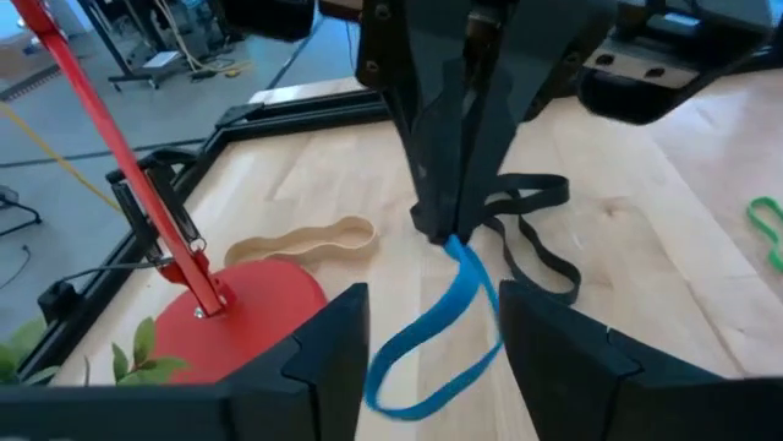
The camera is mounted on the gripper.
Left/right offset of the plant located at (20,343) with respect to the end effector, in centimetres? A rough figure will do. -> 19 cm to the left
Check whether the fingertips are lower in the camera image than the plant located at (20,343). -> no
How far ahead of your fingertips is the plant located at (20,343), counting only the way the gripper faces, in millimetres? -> 60 mm
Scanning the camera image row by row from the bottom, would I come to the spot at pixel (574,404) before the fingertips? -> yes
